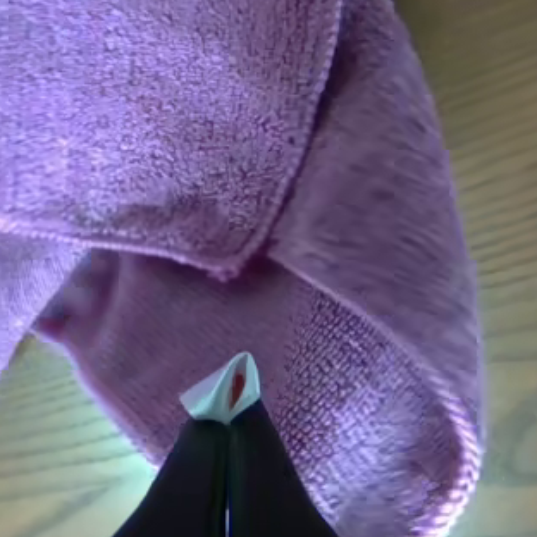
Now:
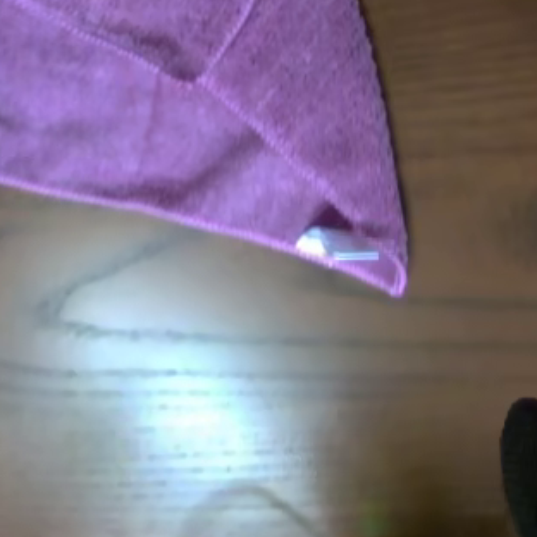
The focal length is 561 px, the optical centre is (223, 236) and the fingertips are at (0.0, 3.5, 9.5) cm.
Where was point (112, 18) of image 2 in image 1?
[120, 207]
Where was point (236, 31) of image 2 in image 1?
[295, 171]
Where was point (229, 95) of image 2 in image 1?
[298, 257]
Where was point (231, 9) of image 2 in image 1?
[280, 142]
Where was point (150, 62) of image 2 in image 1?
[172, 251]
